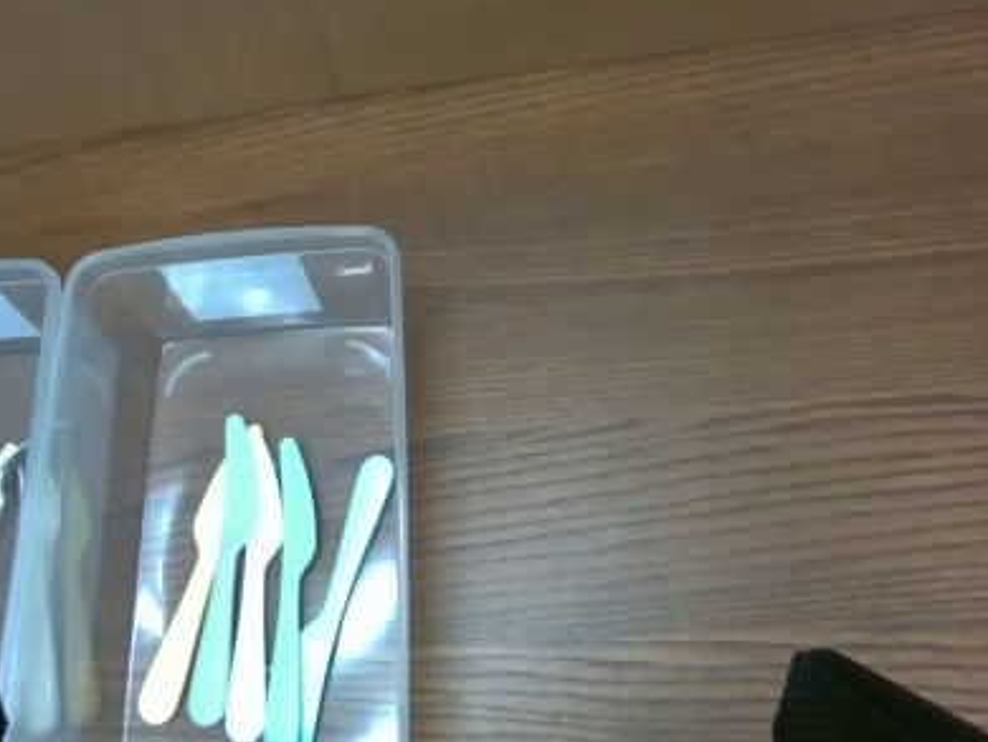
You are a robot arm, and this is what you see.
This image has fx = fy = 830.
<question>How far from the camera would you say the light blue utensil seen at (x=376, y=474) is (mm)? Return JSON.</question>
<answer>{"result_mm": 475}</answer>
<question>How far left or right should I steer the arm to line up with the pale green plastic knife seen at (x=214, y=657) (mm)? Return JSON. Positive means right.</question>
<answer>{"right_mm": -93}</answer>
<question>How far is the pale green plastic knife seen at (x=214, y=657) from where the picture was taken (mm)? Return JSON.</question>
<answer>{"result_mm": 455}</answer>
